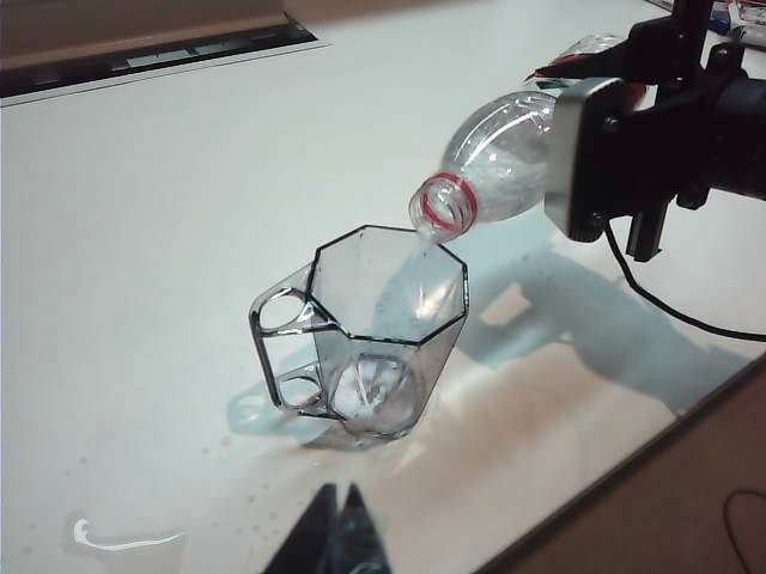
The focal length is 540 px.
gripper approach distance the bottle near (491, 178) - 19.8 centimetres
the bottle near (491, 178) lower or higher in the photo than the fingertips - higher
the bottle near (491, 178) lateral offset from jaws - 5.6 centimetres right
